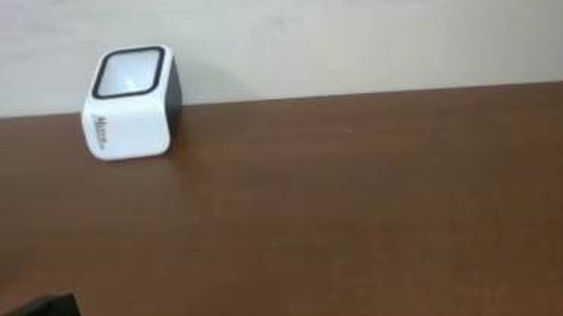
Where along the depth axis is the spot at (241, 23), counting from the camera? about 60.0 centimeters
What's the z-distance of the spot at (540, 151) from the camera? about 45.5 centimeters
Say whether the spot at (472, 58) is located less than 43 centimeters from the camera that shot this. no
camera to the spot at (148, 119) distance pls about 52.6 centimeters
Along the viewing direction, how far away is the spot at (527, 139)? about 47.8 centimeters
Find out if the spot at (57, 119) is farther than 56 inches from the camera no
